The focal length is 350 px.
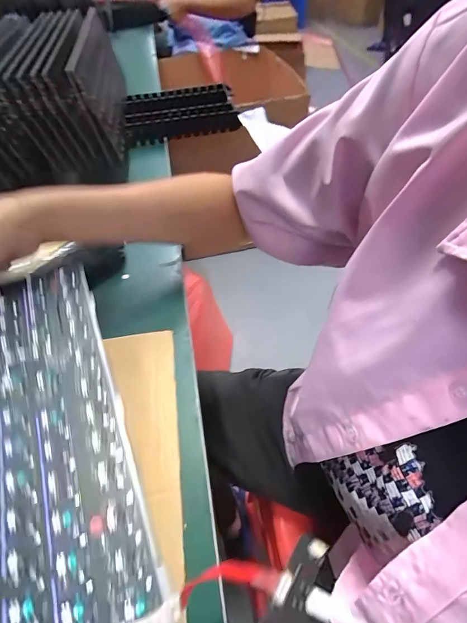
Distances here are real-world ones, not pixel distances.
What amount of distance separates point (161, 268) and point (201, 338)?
1.947 feet

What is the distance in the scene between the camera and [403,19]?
203.1cm

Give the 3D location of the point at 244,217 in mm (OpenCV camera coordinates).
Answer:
(11, -88, 325)

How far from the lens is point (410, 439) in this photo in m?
0.21

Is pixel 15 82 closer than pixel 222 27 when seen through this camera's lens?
Yes

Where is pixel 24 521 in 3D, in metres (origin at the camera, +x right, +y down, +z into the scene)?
(-0.103, 0.103, 0.171)

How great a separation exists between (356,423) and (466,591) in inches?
3.90

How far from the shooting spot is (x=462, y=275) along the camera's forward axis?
17.3 cm

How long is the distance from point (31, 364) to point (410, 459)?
0.821ft

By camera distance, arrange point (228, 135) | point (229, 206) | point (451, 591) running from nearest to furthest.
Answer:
point (451, 591), point (229, 206), point (228, 135)

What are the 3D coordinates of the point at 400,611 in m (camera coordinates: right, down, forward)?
(0.095, 0.170, 0.198)

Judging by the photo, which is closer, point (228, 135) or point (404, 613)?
point (404, 613)

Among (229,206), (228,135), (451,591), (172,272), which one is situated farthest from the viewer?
(228,135)

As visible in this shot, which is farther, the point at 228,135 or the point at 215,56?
the point at 215,56

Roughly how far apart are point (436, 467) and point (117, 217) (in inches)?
11.58

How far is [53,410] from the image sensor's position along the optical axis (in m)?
0.21

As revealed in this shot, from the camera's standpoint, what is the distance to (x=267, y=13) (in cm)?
153.2

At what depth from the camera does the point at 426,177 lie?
18.3cm

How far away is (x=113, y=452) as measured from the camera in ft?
0.66

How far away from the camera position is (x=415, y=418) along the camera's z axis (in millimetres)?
210

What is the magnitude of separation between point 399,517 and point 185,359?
194mm

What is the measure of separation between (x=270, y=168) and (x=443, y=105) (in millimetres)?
133

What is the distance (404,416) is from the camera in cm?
21.6
